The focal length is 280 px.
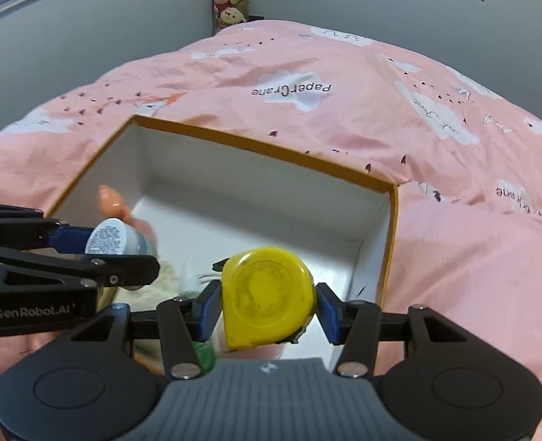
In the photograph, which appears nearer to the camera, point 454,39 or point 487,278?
point 487,278

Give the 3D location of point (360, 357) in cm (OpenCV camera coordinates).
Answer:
(2.2, 3.4, 6.3)

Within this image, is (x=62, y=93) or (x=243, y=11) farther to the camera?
(x=243, y=11)

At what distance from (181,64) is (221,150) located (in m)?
0.481

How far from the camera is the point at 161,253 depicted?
0.318 m

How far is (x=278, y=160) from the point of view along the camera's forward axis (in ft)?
0.908

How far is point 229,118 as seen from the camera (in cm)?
47.3

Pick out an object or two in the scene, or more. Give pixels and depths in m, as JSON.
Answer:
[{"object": "yellow tape measure", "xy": [267, 297], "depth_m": 0.130}]

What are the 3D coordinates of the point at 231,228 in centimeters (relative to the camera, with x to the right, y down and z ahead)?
(-4.8, 1.0, 34.4)

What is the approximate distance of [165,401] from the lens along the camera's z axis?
0.045 m

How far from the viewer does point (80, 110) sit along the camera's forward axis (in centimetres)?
45.5

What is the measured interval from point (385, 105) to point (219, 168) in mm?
359

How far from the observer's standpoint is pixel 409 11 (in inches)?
51.94

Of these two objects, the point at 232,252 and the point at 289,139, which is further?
the point at 289,139

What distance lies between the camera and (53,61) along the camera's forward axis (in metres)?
0.890

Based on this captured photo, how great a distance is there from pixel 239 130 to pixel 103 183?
0.696 feet

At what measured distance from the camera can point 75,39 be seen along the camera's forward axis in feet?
3.062

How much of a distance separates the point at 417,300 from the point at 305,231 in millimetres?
159
